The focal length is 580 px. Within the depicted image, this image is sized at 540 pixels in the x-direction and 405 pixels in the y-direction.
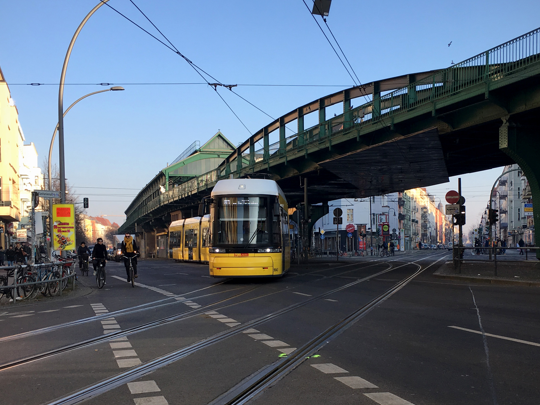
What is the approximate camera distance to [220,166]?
46279 mm

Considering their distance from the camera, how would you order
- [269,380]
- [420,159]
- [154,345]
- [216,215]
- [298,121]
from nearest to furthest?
1. [269,380]
2. [154,345]
3. [216,215]
4. [420,159]
5. [298,121]

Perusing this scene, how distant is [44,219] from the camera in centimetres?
4508

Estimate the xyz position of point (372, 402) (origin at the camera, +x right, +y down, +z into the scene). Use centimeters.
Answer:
(87, 170, 498)

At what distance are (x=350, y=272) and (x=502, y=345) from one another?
63.7ft

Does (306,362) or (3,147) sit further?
(3,147)

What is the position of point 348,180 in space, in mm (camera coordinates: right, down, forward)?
(5189, -1426, 38821)

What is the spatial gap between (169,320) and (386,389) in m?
5.87

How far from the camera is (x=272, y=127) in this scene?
40.5 m

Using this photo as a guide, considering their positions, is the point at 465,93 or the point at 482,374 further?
the point at 465,93

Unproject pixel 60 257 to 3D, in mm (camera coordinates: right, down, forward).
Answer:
(-8071, 2139, 22364)

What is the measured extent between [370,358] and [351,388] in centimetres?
148

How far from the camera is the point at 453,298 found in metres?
14.2

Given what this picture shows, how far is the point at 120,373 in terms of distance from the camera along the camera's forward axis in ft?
20.1

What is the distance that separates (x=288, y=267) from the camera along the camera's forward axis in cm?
2351

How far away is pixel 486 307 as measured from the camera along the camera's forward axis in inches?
476

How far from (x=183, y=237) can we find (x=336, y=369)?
127ft

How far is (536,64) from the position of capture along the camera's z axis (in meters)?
18.6

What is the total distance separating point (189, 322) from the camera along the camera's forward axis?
10137mm

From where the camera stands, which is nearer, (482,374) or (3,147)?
(482,374)

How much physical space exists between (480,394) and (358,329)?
396 cm

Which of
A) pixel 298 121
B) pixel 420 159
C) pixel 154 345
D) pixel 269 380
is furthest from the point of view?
pixel 298 121

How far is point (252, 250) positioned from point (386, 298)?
6.04m
